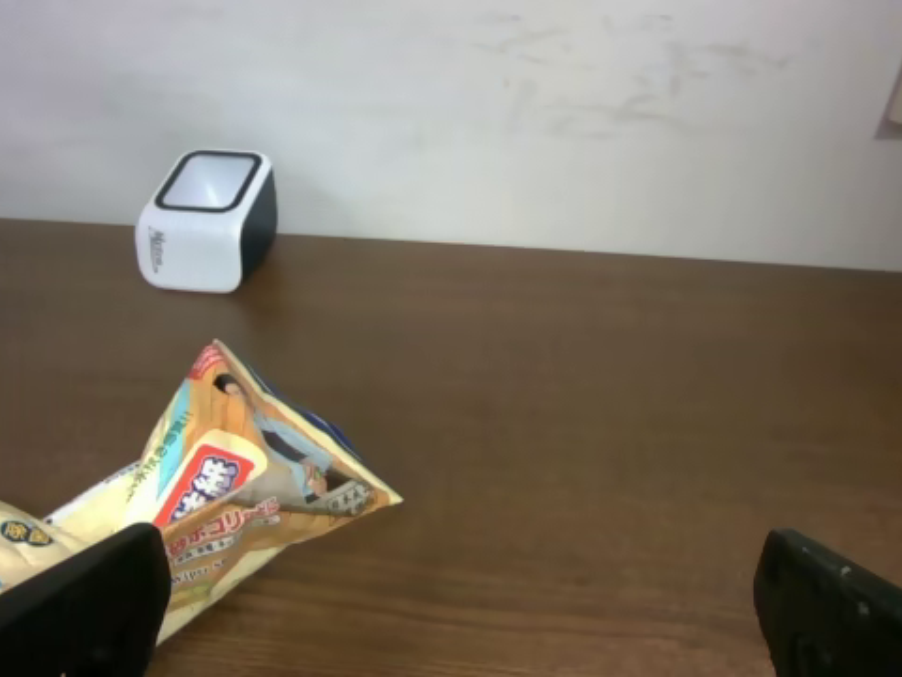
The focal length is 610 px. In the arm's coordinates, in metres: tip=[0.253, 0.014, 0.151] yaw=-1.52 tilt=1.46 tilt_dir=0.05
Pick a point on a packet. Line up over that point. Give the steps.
Packet: pixel (299, 480)
Where the gripper would land: below the image
Offset right in the image ≈ -0.061 m
Offset up in the image ≈ 0.115 m
Image right, in the arm's axes = (cos(yaw), sin(yaw)) = (cos(-1.52), sin(-1.52)) = (0.051, -0.999)
Image up, in the arm's axes = (-sin(yaw), cos(yaw)) = (0.999, 0.051)
Move = offset right × image right + offset up × image up = -0.061 × (0.051, -0.999) + 0.115 × (0.999, 0.051) = (0.112, 0.067) m
New position = tip + move = (0.253, 0.014) + (0.112, 0.067) = (0.365, 0.081) m
Distance to move = √(0.112² + 0.067²) = 0.131 m
Lined up to begin with (within 0.02 m)? 0.131 ≥ 0.02, so no
